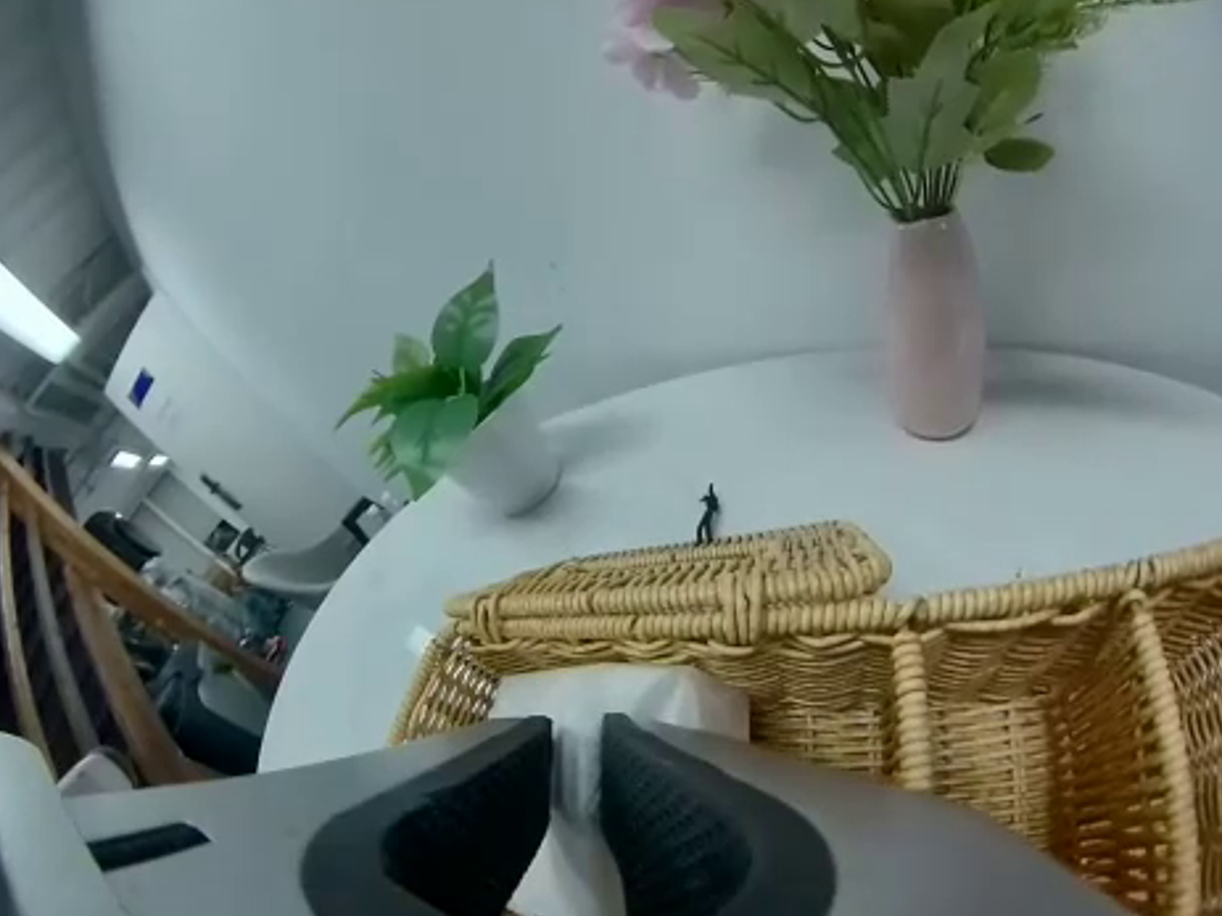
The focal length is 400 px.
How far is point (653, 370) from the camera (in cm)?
41.1
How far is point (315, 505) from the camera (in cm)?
235.9
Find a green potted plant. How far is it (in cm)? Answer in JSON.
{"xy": [457, 418], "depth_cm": 24.9}
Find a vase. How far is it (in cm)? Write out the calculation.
Pixel: (505, 465)
Opposite edges: (476, 497), (542, 431)
Apparent span = sqrt((542 - 476)^2 + (497 - 431)^2) = 93 px
Real span ≈ 8.2 cm
Depth = focal length * real span / apparent span = 400 * 8.2 / 93 = 35.3 cm
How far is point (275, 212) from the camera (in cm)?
49.8
